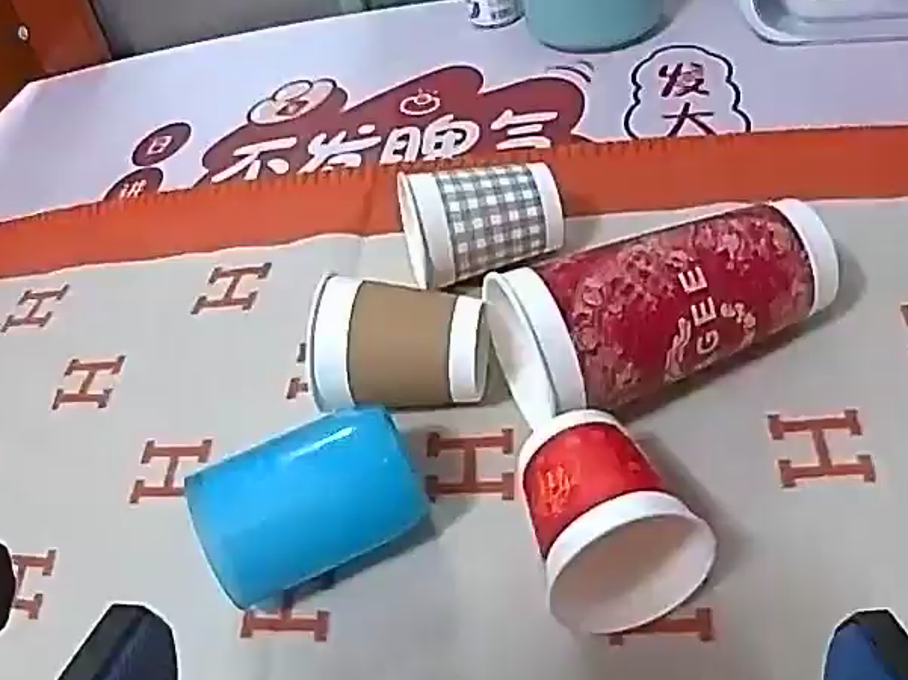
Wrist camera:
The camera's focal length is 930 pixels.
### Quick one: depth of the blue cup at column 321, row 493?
Approximately 42.7 cm.

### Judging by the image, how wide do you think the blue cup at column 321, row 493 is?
It measures about 7.1 cm.

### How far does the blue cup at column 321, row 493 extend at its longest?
Around 10.7 cm long.

